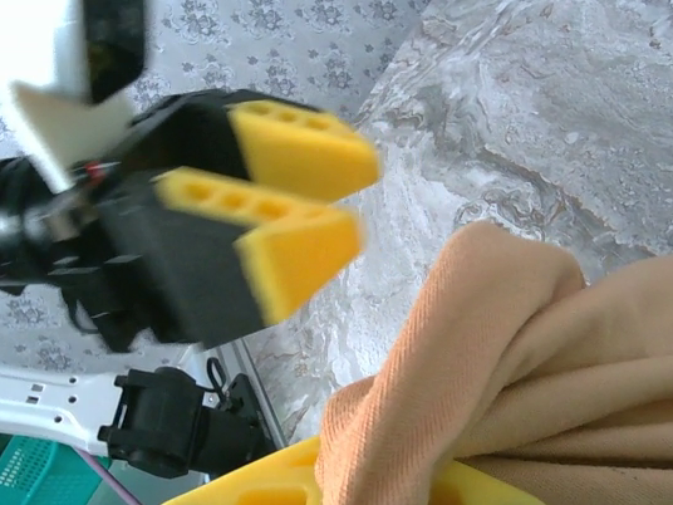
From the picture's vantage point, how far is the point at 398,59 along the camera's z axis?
0.657 m

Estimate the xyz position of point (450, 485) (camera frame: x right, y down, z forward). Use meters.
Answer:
(0.016, 0.034, 0.069)

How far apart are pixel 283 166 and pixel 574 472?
0.151 m

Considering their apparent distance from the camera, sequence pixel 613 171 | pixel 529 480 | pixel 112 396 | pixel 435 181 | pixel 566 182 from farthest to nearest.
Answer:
pixel 435 181
pixel 112 396
pixel 566 182
pixel 613 171
pixel 529 480

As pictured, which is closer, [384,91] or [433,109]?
[433,109]

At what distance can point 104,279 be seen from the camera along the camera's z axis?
0.518 feet

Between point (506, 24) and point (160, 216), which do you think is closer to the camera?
point (160, 216)

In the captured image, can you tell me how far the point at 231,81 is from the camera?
669 millimetres

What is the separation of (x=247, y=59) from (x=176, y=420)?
0.472 metres

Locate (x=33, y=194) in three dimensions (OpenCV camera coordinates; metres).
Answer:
(-0.116, -0.022, 0.188)

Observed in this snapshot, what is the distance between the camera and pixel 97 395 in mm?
422

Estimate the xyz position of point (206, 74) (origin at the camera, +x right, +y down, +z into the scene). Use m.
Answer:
(-0.172, -0.235, 0.655)

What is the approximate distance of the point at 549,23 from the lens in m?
0.453

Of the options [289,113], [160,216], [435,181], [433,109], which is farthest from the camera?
[433,109]

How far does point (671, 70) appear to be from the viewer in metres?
0.332

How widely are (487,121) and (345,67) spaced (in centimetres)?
32.8

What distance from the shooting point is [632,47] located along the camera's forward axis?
36.7 cm

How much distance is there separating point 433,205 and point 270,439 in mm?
285

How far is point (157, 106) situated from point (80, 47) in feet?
0.235

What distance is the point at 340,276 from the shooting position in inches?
20.79

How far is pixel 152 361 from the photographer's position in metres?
0.777

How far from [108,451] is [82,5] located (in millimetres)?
382
